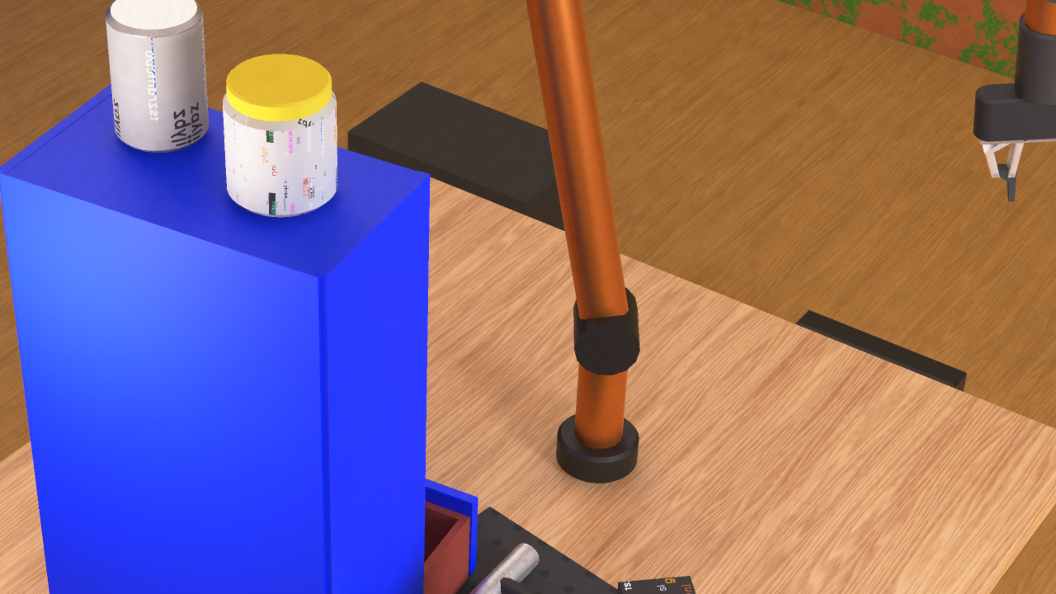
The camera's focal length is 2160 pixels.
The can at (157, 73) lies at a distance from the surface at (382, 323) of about 0.26 m.
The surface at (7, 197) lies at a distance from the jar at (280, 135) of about 0.25 m.
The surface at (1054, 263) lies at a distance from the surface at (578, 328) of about 2.37 m.
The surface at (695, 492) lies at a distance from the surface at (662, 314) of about 0.31 m.
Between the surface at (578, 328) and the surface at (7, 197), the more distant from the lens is the surface at (578, 328).
